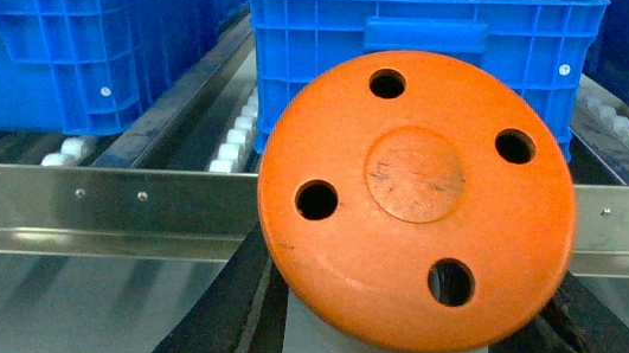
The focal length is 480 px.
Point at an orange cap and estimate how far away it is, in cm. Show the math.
Location: (417, 193)
Edges: (273, 131), (563, 276)
Size in the image = sqrt((563 - 273)^2 + (276 - 131)^2) = 324 px
True size ≈ 4.5 cm
Depth = focal length * true size / size in the image = 480 * 4.5 / 324 = 6.7 cm
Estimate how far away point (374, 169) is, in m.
0.066
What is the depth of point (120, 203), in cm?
42.3
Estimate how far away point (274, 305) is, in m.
0.075
